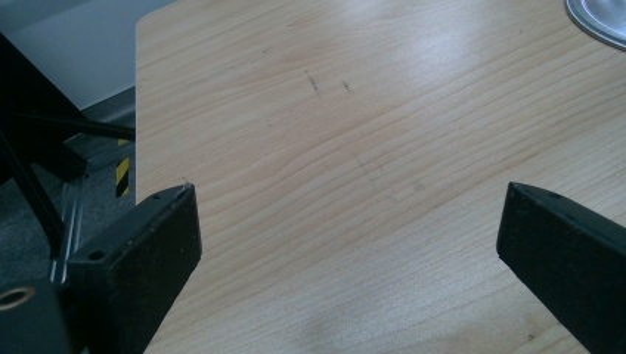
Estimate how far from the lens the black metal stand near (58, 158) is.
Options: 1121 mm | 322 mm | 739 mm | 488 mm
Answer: 1121 mm
